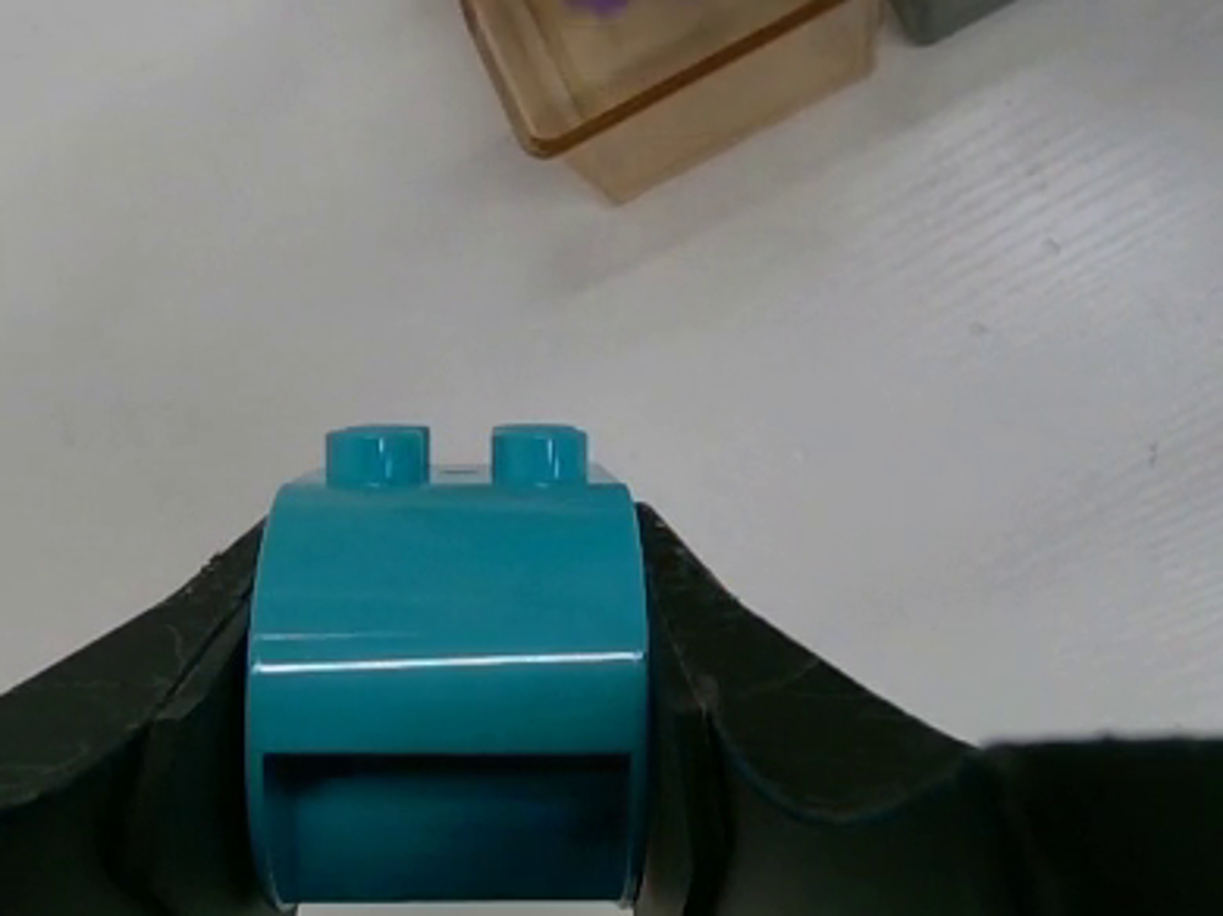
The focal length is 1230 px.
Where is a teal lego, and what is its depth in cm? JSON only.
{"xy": [450, 613], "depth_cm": 10.3}
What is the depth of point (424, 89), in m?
0.323
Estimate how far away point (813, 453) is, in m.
0.286
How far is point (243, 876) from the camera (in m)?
0.103
